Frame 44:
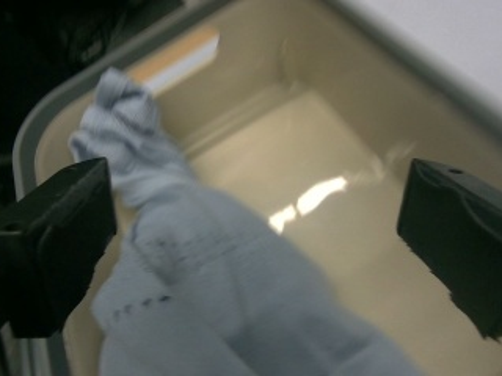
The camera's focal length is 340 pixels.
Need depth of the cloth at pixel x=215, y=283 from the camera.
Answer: Its depth is about 0.176m.
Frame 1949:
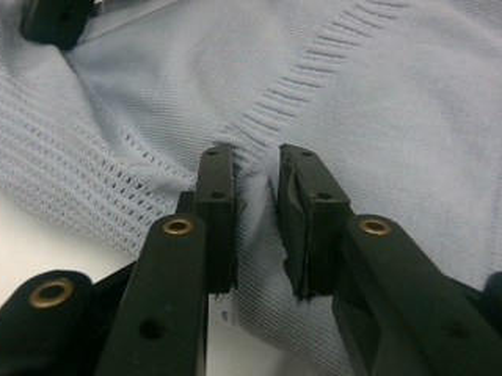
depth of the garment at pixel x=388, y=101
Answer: Roughly 0.113m.
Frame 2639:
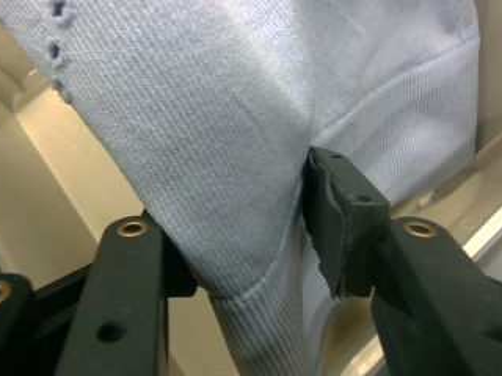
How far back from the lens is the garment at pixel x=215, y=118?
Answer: Its depth is about 0.070m.
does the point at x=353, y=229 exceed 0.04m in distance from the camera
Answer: yes
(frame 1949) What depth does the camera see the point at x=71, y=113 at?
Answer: Maybe 0.113m.
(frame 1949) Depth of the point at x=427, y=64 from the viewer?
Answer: I'd say 0.117m.
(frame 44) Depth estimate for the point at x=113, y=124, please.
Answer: Looks like 0.187m.
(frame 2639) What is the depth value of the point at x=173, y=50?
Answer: The depth is 0.063m.
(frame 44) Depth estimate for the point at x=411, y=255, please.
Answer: That's 0.193m.
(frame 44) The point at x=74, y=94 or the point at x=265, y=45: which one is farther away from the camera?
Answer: I think the point at x=265, y=45.
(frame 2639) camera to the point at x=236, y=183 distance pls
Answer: That's 0.076m.
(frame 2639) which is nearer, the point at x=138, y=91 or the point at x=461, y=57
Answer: The point at x=138, y=91 is nearer the lens.
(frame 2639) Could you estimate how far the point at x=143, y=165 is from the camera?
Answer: It's roughly 0.070m from the lens.
